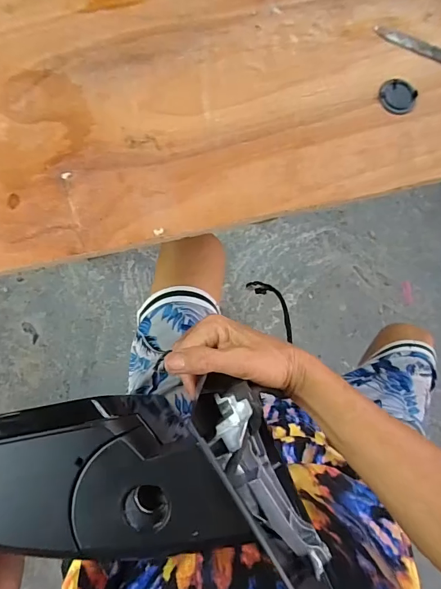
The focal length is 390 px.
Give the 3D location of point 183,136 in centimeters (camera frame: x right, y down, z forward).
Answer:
(-2.9, -12.4, 30.8)

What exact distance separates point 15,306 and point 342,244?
2.910 ft

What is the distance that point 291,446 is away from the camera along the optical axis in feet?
1.541

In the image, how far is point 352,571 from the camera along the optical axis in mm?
311

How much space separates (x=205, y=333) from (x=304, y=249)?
0.801m

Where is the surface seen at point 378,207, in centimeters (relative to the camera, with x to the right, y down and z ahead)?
(45.1, -24.9, 112.3)

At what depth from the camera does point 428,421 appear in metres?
1.088

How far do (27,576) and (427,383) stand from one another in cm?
100.9

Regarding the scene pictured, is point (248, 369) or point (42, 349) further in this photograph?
point (42, 349)

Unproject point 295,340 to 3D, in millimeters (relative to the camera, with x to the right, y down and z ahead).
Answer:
(203, 124, 1062)

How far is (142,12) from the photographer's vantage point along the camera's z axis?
0.320 m

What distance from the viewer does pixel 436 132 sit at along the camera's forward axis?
329mm

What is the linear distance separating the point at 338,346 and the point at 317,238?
303mm

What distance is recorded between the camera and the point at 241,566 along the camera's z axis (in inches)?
11.94

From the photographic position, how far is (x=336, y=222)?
3.660ft

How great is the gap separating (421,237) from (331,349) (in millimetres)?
440

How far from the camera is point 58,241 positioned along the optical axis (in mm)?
288

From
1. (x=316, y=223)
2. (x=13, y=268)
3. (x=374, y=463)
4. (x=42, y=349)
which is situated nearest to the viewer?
(x=13, y=268)

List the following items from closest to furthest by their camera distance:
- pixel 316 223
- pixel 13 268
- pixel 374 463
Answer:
pixel 13 268
pixel 374 463
pixel 316 223

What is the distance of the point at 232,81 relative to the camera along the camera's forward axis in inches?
12.54

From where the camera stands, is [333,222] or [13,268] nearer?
[13,268]

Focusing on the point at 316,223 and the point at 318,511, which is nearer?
the point at 318,511

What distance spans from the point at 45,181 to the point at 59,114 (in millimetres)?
55
